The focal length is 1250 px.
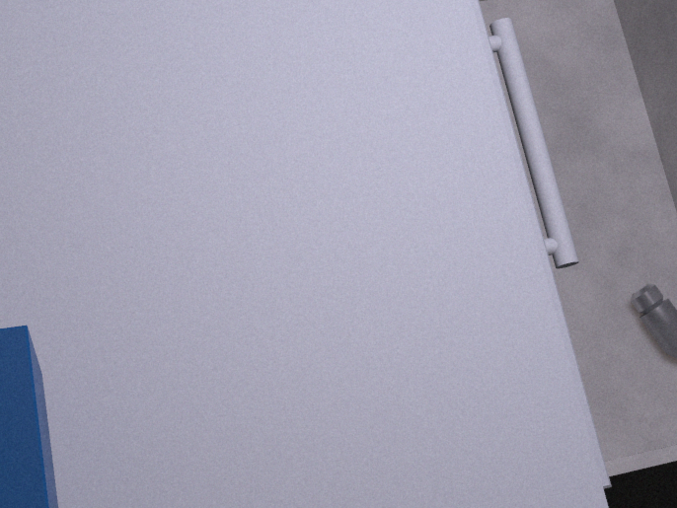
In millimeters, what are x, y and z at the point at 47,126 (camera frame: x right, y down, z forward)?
(-109, -48, 469)

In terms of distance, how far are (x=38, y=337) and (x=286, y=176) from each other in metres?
0.111

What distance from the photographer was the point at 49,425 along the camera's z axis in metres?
0.442

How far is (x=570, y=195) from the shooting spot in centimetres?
78.3

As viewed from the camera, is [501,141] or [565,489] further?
[501,141]

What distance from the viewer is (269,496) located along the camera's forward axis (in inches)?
17.71

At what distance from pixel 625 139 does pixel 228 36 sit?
1.257 feet

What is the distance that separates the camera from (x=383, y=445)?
462mm

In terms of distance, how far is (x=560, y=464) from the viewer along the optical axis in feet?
1.549

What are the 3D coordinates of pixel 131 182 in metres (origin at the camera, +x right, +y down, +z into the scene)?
(-0.078, -0.027, 0.469)

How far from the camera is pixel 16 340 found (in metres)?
0.356

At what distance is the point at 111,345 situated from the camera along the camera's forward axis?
453mm

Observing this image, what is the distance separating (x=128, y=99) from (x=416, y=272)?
12.9 cm

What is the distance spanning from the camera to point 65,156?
1.533 ft

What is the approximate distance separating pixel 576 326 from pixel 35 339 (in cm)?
40.4

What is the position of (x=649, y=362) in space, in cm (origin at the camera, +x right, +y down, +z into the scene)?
(19.0, 6.6, 76.5)

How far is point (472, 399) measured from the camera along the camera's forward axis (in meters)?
0.472

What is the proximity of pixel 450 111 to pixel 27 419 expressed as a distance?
8.85 inches

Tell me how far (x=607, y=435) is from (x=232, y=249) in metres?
0.361
